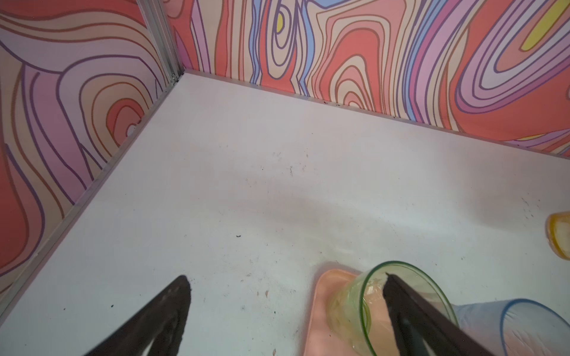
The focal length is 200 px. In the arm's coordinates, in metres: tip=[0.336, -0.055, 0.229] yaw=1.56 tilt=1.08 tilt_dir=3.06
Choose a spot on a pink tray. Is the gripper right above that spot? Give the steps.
Pink tray: pixel (325, 344)
Spot straight below the gripper: (262, 312)
Error right in the image ~ 0.083 m
Error up in the image ~ -0.033 m
Image right, in the arm's axes = (cos(yaw), sin(yaw)) = (cos(1.56), sin(1.56)) = (0.011, 1.000)
Image up, in the arm's axes = (-sin(yaw), cos(yaw)) = (-1.000, 0.011)
Move = error right * image right + error up * image up = 0.083 * (0.011, 1.000) + (-0.033) * (-1.000, 0.011) = (0.034, 0.083) m
New position = tip + move = (0.336, -0.055) + (0.034, 0.083) = (0.370, 0.028) m
Distance to move = sqrt(0.034**2 + 0.083**2) = 0.090 m
Lined up (within 0.02 m)? 0.090 >= 0.02, so no
